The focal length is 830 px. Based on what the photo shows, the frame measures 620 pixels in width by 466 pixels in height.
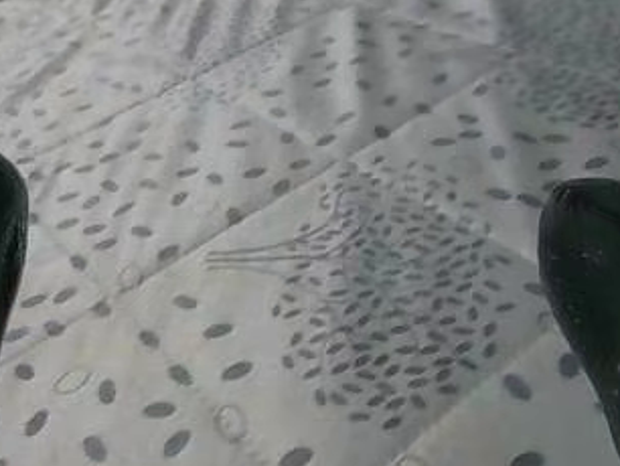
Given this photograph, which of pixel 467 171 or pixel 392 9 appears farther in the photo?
pixel 392 9

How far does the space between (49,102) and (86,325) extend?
16.5 centimetres

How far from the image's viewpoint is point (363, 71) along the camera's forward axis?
0.365 metres

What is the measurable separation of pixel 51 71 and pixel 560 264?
36.0 centimetres

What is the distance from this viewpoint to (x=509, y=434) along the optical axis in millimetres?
217

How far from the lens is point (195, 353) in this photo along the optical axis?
0.819ft

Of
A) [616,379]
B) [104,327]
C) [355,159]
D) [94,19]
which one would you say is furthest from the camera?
[94,19]

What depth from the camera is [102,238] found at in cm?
29.8

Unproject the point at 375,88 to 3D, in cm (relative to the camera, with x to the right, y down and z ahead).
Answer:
(2.8, -6.2, 35.4)

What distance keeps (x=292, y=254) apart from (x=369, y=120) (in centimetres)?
8.3

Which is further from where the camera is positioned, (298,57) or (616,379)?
(298,57)

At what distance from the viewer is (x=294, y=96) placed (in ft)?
1.170

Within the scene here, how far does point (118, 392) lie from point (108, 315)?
33 mm

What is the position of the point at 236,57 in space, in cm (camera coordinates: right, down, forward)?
(-3.6, -8.5, 39.3)

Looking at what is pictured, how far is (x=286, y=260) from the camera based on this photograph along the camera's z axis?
0.275 m

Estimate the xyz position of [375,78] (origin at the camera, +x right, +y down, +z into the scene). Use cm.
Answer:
(2.8, -6.8, 36.0)

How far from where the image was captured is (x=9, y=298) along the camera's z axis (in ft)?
0.320

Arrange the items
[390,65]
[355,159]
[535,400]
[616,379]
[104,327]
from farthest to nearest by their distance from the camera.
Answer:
[390,65], [355,159], [104,327], [535,400], [616,379]

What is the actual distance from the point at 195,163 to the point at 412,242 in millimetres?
100

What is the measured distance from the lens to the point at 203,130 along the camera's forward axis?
1.131 ft

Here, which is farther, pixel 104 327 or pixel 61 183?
pixel 61 183

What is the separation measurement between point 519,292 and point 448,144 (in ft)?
0.262

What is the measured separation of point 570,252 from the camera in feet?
0.328
